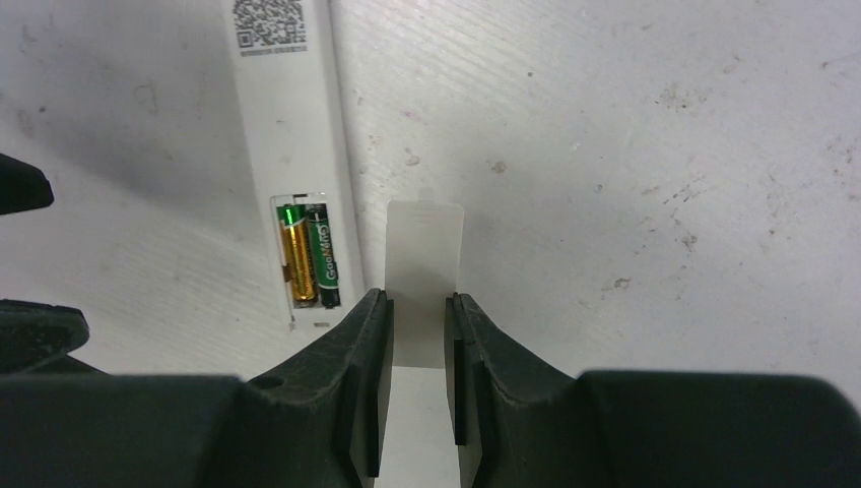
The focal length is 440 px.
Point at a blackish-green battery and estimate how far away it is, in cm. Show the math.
Location: (315, 210)
Opposite edges: (314, 205), (332, 307)
Size in the image = √((332 − 314)² + (307 − 205)²) = 104 px
Real size ≈ 4.5 cm
Distance = focal length × real size ÷ size in the image = 440 × 4.5 ÷ 104 = 19.0 cm
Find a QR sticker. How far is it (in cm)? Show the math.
Location: (279, 38)
Opposite edges: (235, 29), (304, 22)
Size in the image = √((304 − 235)² + (29 − 22)²) = 69 px
Real size ≈ 2.6 cm
Distance = focal length × real size ÷ size in the image = 440 × 2.6 ÷ 69 = 16.6 cm
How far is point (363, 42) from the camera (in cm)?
17.6
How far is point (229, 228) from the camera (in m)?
0.203
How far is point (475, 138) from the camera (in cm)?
18.5
